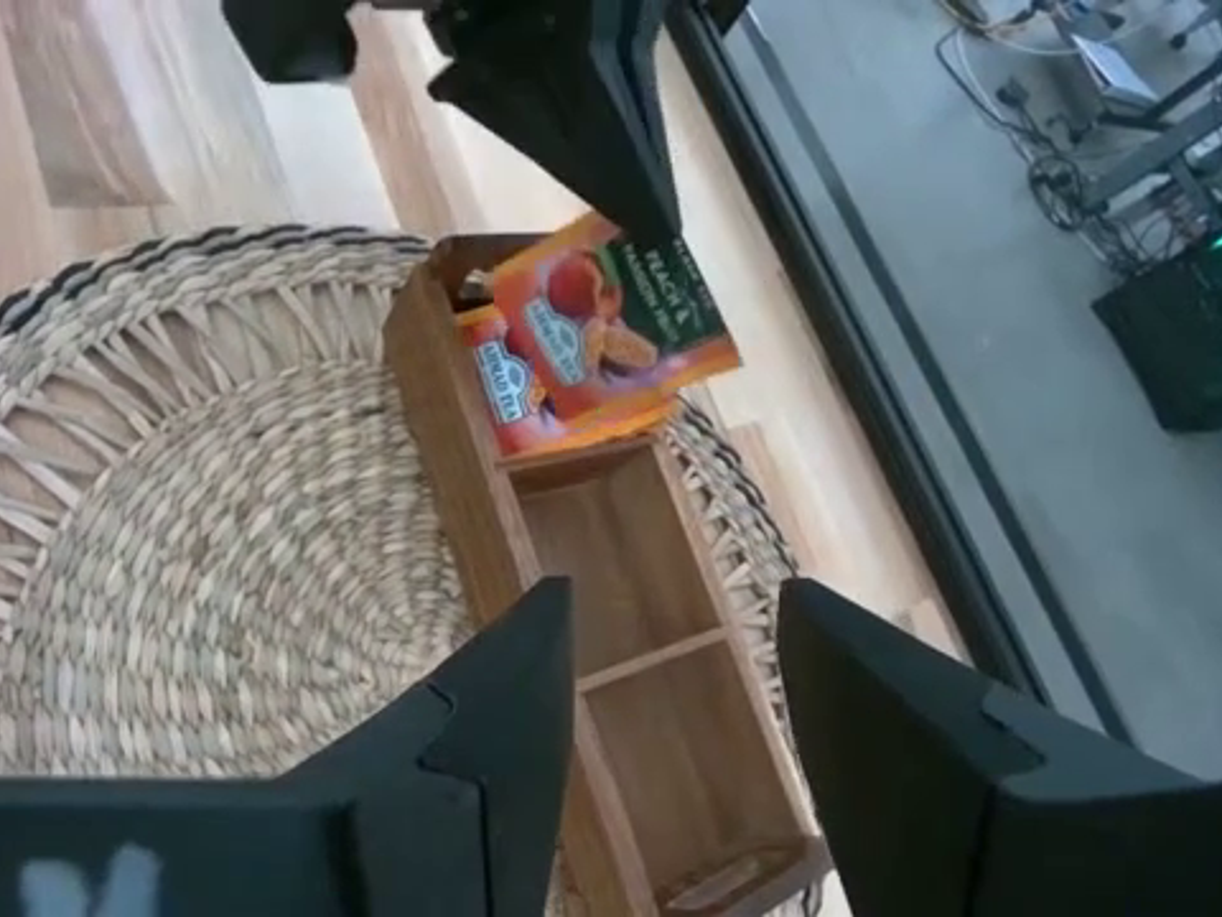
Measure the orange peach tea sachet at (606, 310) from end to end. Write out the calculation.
True span ~ 6.7 cm
Opposite edges: (566, 229), (653, 405)
Span in pixels = sqrt((653 - 566)**2 + (405 - 229)**2) = 196 px
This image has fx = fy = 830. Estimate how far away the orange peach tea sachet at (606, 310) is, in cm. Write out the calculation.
Distance = focal length * true span / span in pixels = 830 * 6.7 / 196 = 28.4 cm
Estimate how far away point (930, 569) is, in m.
0.447
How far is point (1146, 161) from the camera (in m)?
2.539
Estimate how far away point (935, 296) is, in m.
2.101
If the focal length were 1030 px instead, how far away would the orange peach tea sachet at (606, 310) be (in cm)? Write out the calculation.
Distance = focal length * true span / span in pixels = 1030 * 6.7 / 196 = 35.2 cm
